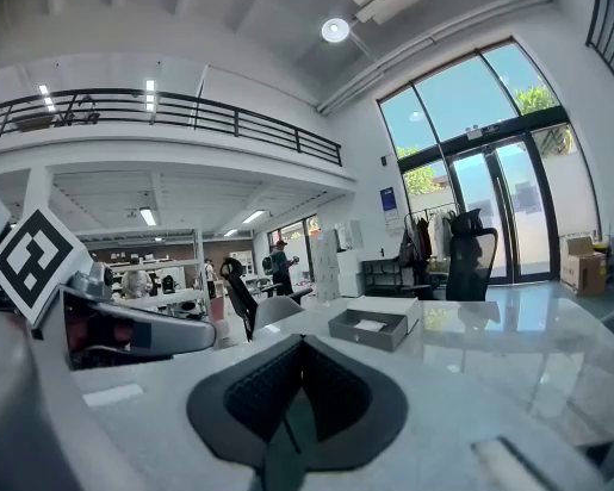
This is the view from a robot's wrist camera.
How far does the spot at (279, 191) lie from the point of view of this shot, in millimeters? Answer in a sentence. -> The spot at (279, 191) sits 4112 mm from the camera.
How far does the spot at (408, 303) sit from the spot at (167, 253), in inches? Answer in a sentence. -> The spot at (167, 253) and the spot at (408, 303) sit about 273.8 in from each other.
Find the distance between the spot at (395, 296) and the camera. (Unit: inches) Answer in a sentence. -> The distance between the lens and the spot at (395, 296) is 119.9 in.
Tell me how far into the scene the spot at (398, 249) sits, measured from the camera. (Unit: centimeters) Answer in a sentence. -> The range from the camera to the spot at (398, 249) is 328.6 cm.
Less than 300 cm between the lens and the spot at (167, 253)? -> no
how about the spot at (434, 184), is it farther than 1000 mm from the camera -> yes
